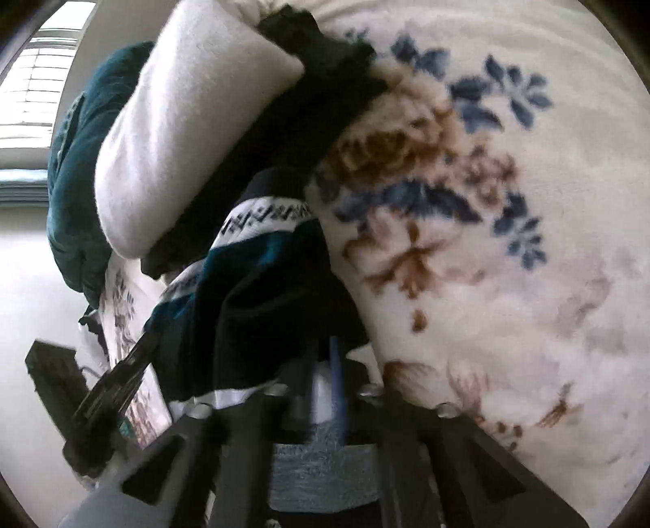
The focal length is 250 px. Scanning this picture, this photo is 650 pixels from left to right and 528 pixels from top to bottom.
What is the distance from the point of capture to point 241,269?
0.357 ft

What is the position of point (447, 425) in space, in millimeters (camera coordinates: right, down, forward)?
(39, 47, 61)

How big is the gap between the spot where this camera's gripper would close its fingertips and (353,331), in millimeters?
25

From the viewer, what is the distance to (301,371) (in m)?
0.089

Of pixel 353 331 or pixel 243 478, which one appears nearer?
pixel 243 478

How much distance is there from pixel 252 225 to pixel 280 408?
7.6 centimetres

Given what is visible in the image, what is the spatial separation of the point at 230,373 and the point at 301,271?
0.056m

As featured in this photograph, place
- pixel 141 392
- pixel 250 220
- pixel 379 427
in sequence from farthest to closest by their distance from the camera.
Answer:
pixel 141 392 > pixel 250 220 > pixel 379 427

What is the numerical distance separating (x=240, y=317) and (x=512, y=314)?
4.57 inches

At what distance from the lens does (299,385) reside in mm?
82

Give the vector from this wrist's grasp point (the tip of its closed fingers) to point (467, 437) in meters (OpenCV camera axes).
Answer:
(0.043, 0.012, -0.075)

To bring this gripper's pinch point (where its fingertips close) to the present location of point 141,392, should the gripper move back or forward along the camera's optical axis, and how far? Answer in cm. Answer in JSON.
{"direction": "forward", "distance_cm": 17.4}

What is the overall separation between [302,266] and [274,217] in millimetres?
25

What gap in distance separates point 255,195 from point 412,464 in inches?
4.66

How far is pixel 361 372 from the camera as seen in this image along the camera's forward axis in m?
0.089

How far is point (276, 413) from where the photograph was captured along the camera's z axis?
0.070 m

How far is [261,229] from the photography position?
10.6cm

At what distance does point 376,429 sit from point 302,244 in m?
0.080

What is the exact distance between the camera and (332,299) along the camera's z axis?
0.358 feet

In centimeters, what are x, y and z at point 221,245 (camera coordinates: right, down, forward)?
(-4.7, -1.4, 10.8)

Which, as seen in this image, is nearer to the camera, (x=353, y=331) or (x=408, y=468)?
(x=408, y=468)

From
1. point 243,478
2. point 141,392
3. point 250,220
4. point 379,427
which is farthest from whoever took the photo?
point 141,392

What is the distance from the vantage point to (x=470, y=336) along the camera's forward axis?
9.2 cm

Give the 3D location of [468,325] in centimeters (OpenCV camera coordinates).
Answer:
(6.2, 2.2, 9.3)

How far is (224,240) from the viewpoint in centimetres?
10.8

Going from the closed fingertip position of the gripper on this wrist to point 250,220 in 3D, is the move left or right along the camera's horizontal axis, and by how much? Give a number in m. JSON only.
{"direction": "left", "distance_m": 0.033}
